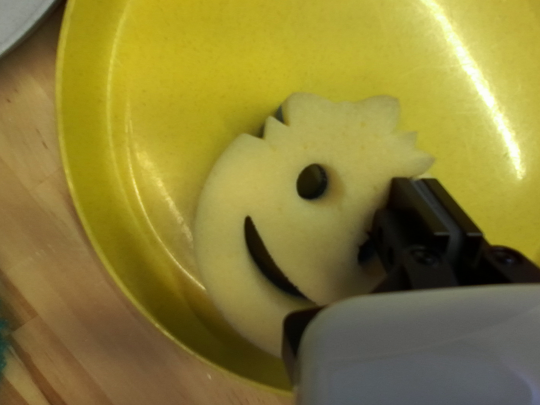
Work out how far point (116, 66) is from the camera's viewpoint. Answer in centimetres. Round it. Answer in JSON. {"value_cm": 17}
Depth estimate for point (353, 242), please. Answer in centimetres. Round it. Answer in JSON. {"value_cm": 15}
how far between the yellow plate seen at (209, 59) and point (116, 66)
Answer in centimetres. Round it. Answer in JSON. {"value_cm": 4}
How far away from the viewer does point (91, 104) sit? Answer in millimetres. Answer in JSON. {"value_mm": 168}
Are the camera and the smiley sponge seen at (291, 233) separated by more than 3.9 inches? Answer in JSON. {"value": true}
